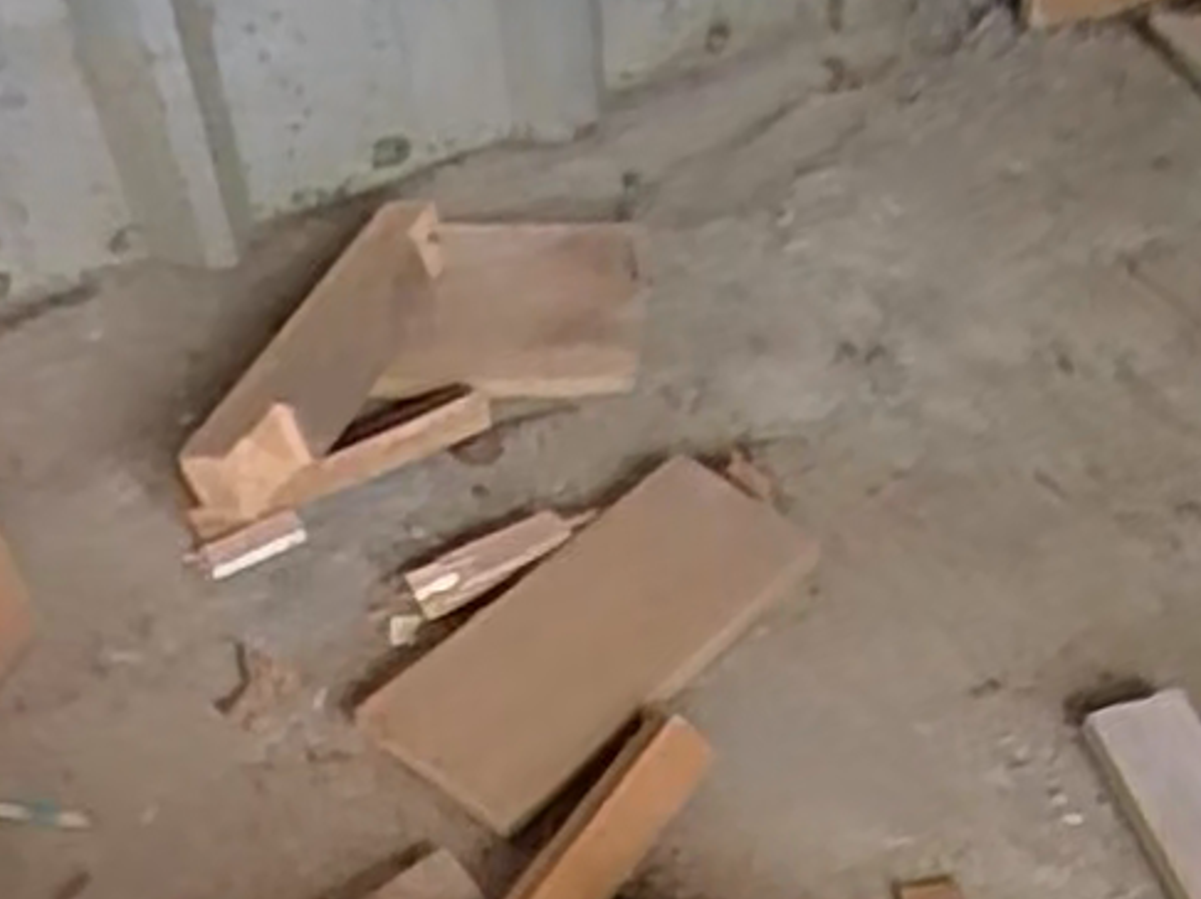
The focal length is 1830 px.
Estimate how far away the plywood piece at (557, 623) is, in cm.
91.8
